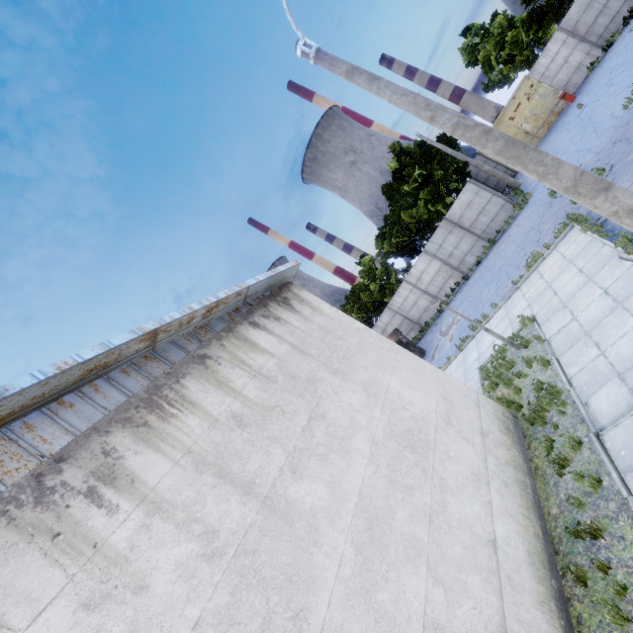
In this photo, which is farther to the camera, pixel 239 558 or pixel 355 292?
pixel 355 292

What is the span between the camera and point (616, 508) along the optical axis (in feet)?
17.9

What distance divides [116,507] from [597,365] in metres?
10.0

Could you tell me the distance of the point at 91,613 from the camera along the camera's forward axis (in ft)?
10.6

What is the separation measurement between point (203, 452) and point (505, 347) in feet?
37.0

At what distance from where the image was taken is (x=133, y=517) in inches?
157

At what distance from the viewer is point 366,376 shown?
796 cm

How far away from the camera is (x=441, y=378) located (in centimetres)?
926

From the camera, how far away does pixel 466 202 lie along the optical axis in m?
22.0

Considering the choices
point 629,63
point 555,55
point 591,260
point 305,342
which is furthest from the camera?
point 555,55

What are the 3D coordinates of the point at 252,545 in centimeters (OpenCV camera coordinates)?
(-86, 307, 425)

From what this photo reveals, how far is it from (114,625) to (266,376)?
4.05m

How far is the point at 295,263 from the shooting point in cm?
993

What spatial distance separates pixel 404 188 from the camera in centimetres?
2584

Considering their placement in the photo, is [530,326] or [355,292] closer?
[530,326]

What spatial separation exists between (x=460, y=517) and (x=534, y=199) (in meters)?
19.9

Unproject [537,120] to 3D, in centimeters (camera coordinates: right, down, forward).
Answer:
(1767, -1569, 2530)

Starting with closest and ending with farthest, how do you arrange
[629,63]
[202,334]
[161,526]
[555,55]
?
1. [161,526]
2. [202,334]
3. [629,63]
4. [555,55]

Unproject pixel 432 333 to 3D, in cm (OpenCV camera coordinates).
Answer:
(871, 130, 2372)

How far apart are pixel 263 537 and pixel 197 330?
13.7ft

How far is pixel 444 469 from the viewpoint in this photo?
21.7ft

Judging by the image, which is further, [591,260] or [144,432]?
[591,260]

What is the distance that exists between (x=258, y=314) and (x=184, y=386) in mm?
2956
